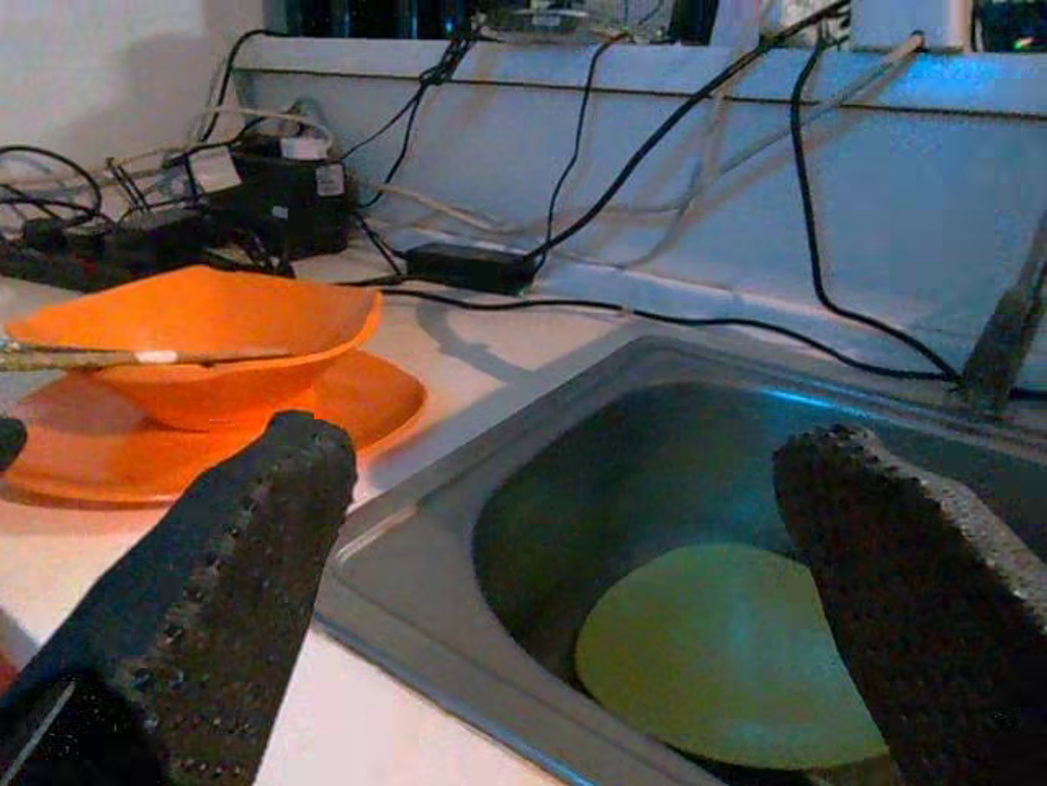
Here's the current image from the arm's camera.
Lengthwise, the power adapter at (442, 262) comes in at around 5.5 inches.
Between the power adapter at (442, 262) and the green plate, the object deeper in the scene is the power adapter.
